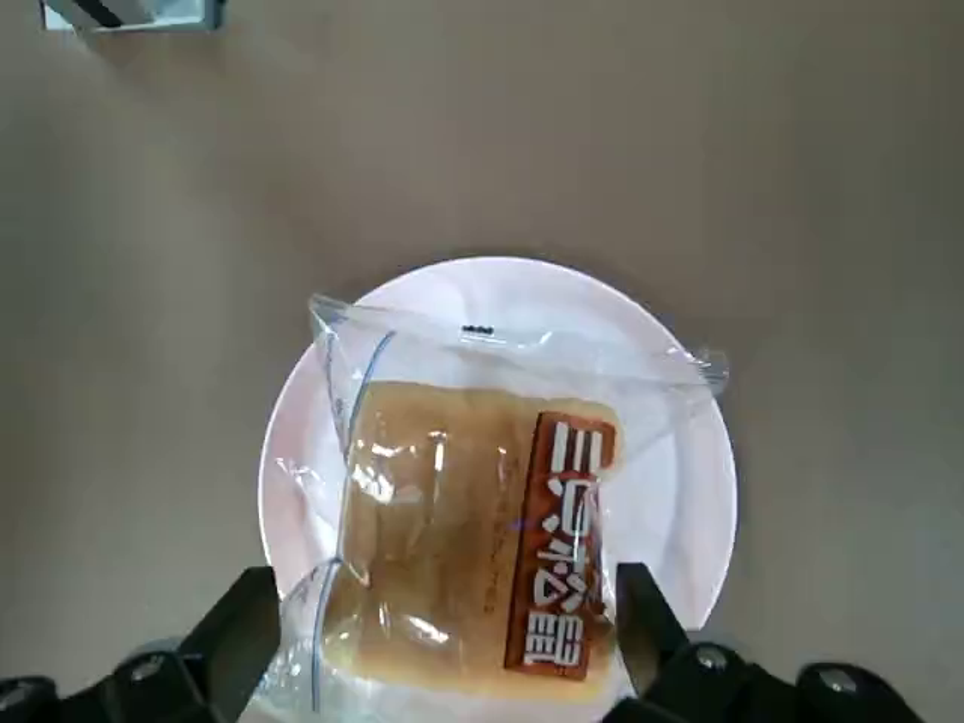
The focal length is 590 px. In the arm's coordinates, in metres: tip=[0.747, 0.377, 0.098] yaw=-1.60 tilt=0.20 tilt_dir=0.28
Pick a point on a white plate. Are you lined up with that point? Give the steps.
White plate: pixel (681, 533)
Spot straight below the gripper: (451, 568)
Error right in the picture ≈ 0.080 m
Error up in the picture ≈ -0.007 m, ignoring height (the point only appears above the landing spot because of the viewpoint)
Picture right, in the arm's axes = (cos(yaw), sin(yaw)) = (cos(-1.60), sin(-1.60)) = (-0.029, -1.000)
Picture up, in the arm's axes = (-sin(yaw), cos(yaw)) = (1.000, -0.029)
Move = error right · picture right + error up · picture up = 0.080 · (-0.029, -1.000) + (-0.007) · (1.000, -0.029) = (-0.009, -0.080) m
Target = tip + move = (0.747, 0.377) + (-0.009, -0.080) = (0.738, 0.297) m
Distance to move = √((-0.009)² + (-0.080)²) = 0.081 m
Lined up (within 0.02 m)? 0.081 ≥ 0.02, so no
